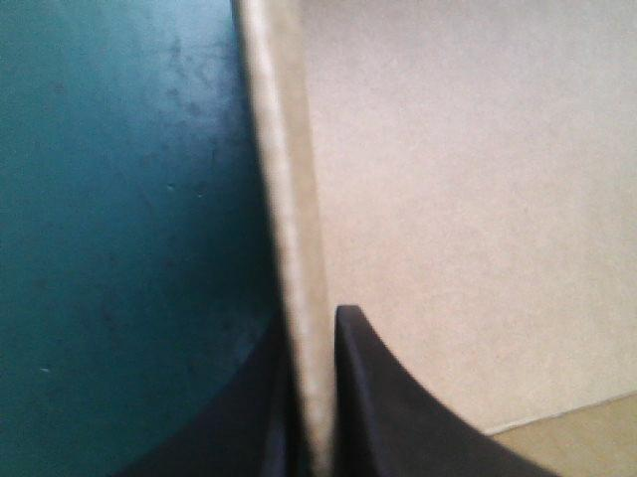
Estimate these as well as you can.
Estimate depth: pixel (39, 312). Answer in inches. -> ~6.6 in.
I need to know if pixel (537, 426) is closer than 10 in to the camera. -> Yes.
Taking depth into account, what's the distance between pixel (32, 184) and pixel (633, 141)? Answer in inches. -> ~8.7 in.
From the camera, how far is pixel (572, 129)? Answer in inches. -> ~7.4 in.
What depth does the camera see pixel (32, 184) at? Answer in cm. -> ~16.1 cm.
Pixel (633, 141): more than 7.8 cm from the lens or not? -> Yes.
